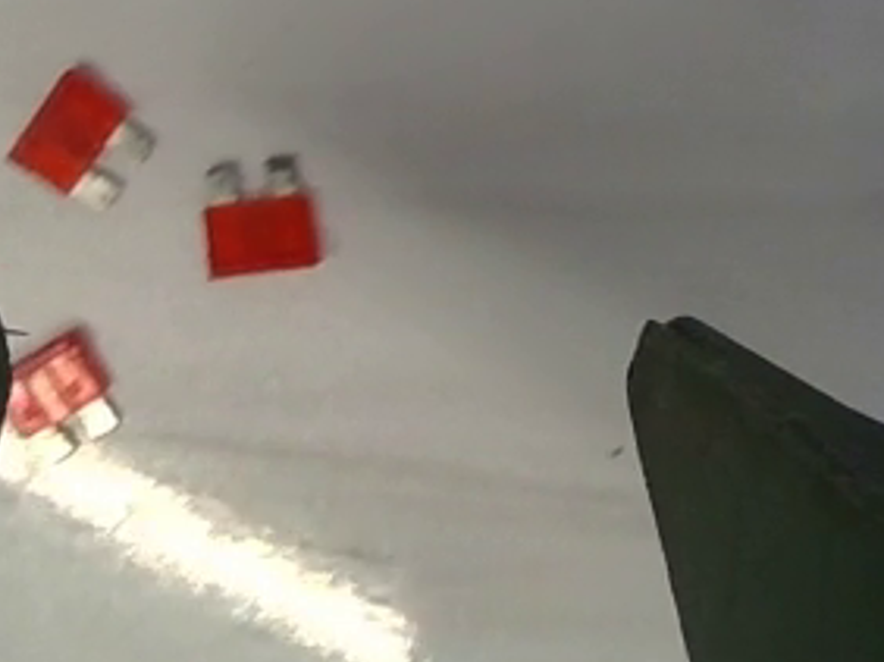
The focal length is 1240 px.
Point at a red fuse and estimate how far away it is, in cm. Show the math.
Pixel: (258, 230)
Endpoints: (206, 223), (315, 209)
Size in pixels = √((315 − 206)² + (223 − 209)²) = 110 px
True size ≈ 1.9 cm
Depth = focal length × true size / size in pixels = 1240 × 1.9 / 110 = 21.4 cm
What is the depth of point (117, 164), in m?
0.210
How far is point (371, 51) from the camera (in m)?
0.203
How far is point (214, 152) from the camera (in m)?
0.208
